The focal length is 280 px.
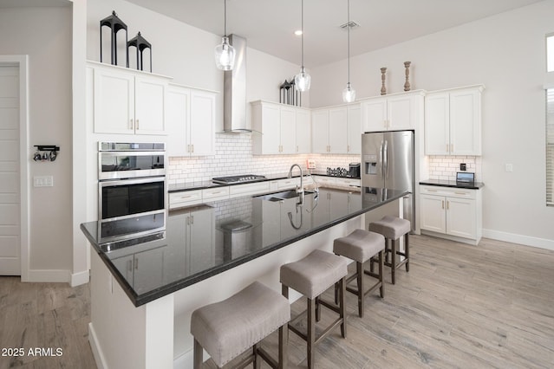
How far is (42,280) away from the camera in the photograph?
3.20 m

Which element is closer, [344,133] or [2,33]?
[2,33]

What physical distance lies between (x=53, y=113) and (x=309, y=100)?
17.7ft

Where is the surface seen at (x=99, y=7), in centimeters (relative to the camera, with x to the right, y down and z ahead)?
(-236, -235, 372)

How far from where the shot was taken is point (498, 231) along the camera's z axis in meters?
4.60

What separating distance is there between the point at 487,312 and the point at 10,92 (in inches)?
216

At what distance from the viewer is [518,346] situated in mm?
2124

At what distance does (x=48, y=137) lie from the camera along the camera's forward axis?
3.15 m

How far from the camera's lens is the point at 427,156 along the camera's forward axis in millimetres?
5198

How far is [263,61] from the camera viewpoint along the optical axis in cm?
595

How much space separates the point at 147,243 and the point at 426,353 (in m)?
2.08

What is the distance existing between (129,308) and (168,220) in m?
0.75

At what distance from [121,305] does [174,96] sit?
11.2 feet

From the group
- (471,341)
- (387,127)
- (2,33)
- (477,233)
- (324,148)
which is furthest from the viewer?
(324,148)

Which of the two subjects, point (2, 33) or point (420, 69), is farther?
point (420, 69)

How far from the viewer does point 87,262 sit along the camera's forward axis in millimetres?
3206

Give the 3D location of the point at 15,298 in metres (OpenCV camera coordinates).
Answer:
(-2.64, 1.15, 2.83)

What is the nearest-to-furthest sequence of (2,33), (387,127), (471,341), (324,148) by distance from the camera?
1. (471,341)
2. (2,33)
3. (387,127)
4. (324,148)

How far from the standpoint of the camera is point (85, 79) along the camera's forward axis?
3142mm

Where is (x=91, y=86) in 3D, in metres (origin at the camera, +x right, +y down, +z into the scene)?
(-2.14, -1.13, 3.23)

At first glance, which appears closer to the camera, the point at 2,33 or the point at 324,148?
the point at 2,33

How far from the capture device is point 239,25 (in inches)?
184

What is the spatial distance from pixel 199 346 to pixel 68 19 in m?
3.71
